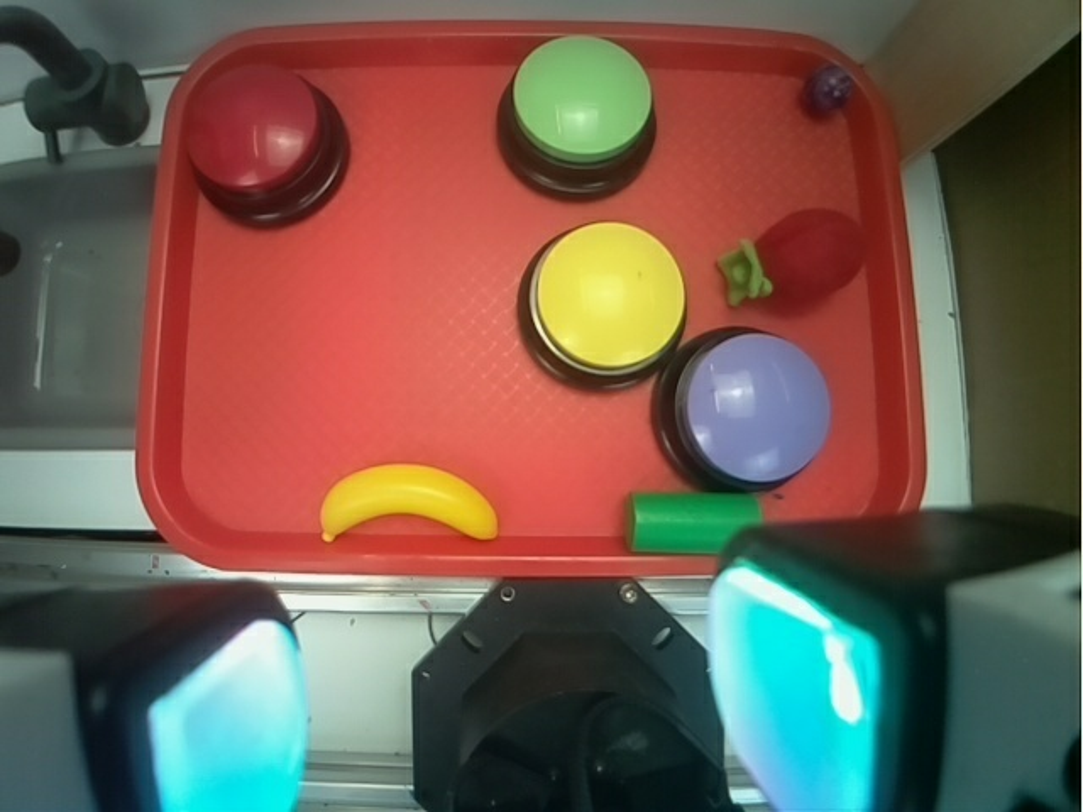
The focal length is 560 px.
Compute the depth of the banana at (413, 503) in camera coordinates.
10.4 in
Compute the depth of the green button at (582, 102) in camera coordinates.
10.7 in
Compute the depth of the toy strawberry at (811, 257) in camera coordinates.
10.5 in
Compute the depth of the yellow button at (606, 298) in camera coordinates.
10.2 in
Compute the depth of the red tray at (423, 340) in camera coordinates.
11.6 in
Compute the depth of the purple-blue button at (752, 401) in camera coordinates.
10.2 in
